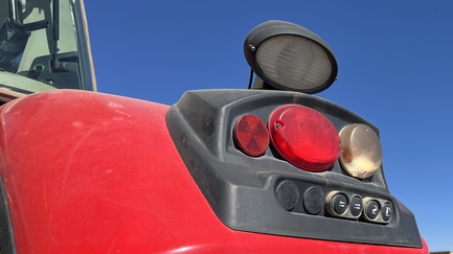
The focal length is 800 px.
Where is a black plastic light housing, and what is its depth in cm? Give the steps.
Position in the image: (290, 58)
Endpoints: (245, 39), (336, 77)
Size in pixels = √((336 − 245)² + (77 − 39)²) = 99 px
Actual size ≈ 17.1 cm
Distance from the camera = focal length × actual size / size in pixels = 800 × 17.1 / 99 = 138.2 cm
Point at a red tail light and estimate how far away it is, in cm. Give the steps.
Position in the image: (304, 137)
Endpoints: (272, 113), (336, 160)
Size in pixels = √((336 − 272)² + (160 − 113)²) = 79 px
Actual size ≈ 13.4 cm
Distance from the camera = focal length × actual size / size in pixels = 800 × 13.4 / 79 = 135.7 cm
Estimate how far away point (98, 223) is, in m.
1.308
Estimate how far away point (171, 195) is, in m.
1.318
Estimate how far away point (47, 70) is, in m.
1.662
